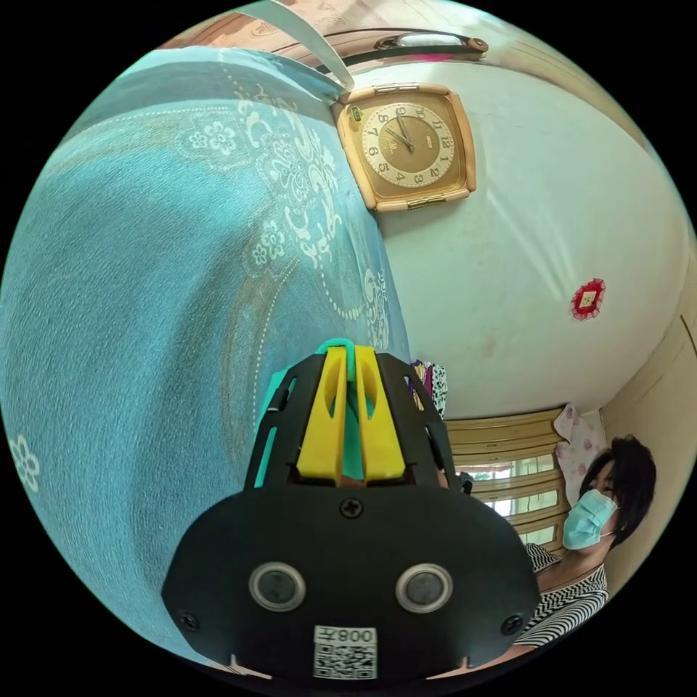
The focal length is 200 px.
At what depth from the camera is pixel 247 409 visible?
5.94 inches

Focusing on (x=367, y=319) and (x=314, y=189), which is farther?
(x=367, y=319)

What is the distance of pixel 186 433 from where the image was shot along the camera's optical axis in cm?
9.7

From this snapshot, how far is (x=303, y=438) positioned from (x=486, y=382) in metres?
1.818

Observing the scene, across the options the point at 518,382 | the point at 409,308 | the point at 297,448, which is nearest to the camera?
the point at 297,448

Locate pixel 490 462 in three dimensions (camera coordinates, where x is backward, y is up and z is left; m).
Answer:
(-1.639, -1.124, -1.435)

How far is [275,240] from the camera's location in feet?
0.638

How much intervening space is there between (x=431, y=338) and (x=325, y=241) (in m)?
1.041

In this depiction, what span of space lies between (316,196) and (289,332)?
0.825ft

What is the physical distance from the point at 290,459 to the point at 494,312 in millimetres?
1226

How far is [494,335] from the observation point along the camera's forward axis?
1.070 metres

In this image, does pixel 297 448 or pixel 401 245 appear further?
pixel 401 245

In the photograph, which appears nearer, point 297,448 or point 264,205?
point 297,448

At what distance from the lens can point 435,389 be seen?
1.079m

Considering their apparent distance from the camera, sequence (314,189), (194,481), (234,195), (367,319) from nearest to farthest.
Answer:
1. (194,481)
2. (234,195)
3. (314,189)
4. (367,319)

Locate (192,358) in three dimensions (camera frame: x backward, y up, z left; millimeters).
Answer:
(-108, -3, 103)

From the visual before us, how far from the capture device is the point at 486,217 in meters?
0.596

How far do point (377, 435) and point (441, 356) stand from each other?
137.4 centimetres

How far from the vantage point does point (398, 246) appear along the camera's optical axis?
79.2cm

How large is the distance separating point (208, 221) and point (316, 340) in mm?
190

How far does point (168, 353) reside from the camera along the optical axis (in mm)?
92

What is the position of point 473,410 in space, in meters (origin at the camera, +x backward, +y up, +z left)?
(-1.902, -0.602, -1.293)

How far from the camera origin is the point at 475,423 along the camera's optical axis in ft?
6.460
